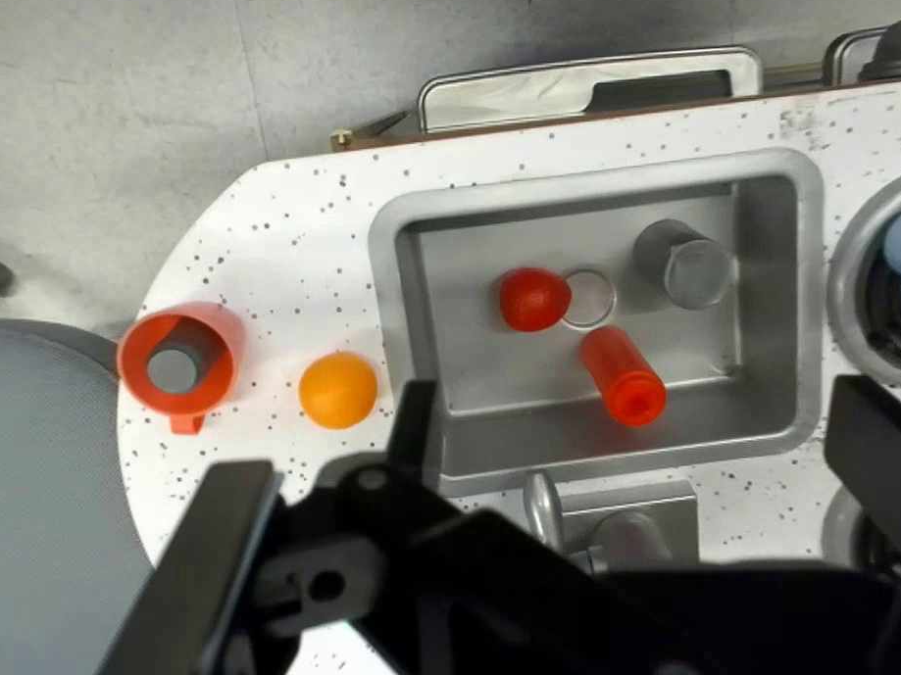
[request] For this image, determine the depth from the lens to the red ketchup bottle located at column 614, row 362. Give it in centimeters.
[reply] About 41 centimeters.
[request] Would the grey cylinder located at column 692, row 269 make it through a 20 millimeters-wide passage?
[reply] no
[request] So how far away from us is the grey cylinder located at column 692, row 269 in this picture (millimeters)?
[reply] Close to 411 millimeters.
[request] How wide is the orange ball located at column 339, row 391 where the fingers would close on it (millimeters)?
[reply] That'd be about 42 millimeters.
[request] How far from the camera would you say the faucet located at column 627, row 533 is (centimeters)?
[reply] Roughly 41 centimeters.
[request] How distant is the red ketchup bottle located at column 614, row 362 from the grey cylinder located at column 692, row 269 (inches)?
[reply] I get 3 inches.
